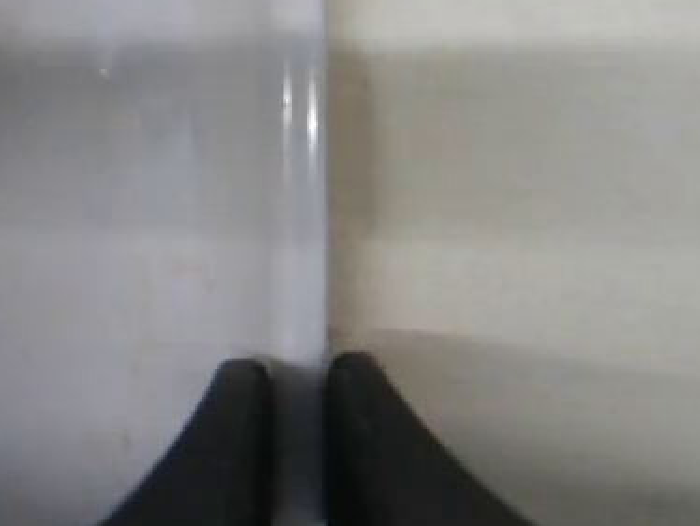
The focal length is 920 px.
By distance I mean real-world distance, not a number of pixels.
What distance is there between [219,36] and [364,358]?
0.169 feet

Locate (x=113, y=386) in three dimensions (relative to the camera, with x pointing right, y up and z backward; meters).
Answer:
(-0.037, -0.019, -0.142)

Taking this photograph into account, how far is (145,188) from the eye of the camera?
5.38 inches

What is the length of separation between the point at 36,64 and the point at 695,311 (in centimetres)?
10.1

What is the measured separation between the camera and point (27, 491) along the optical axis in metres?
0.146

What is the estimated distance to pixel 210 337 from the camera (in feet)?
0.456

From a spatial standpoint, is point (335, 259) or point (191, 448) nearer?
point (191, 448)

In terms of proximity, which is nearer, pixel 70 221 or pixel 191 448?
pixel 191 448

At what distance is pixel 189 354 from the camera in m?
0.140

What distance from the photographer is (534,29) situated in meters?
0.130

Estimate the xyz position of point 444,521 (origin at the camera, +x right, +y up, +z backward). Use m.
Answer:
(0.008, -0.021, -0.078)

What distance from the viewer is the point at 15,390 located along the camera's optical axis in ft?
0.472

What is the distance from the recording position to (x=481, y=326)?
0.136 m

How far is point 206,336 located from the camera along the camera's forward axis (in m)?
0.139

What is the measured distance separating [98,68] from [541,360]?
3.06 inches

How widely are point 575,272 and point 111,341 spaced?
7.0cm

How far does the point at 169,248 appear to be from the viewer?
13.8cm

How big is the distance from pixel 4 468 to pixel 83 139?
55 mm

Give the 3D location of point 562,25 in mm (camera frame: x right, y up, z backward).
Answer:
(29, 33, -129)

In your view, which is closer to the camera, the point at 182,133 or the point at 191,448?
the point at 191,448

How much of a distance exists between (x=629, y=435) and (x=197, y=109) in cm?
7.7
